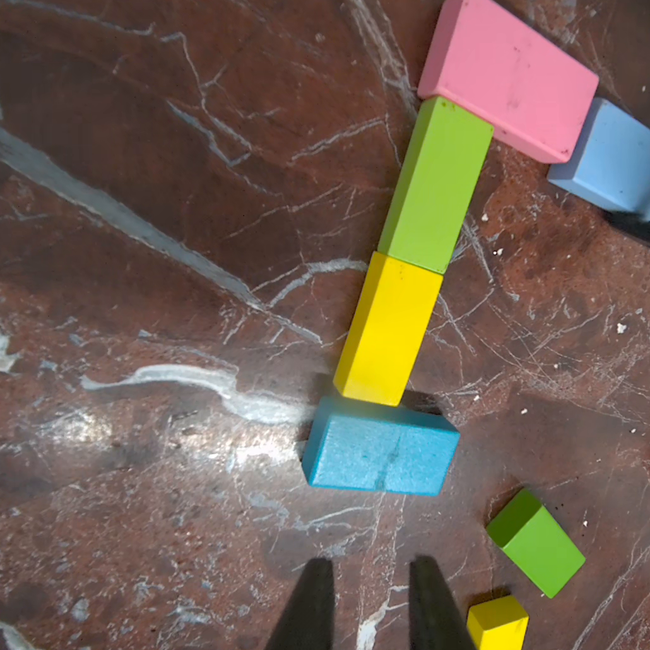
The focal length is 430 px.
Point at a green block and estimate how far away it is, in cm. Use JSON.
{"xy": [452, 137], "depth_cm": 14.2}
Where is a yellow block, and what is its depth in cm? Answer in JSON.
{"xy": [397, 297], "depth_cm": 15.2}
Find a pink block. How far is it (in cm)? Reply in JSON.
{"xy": [495, 65], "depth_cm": 13.8}
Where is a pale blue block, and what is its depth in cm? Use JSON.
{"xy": [625, 171], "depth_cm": 16.8}
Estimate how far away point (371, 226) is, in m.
0.153
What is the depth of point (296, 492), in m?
0.175
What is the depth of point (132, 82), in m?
0.117
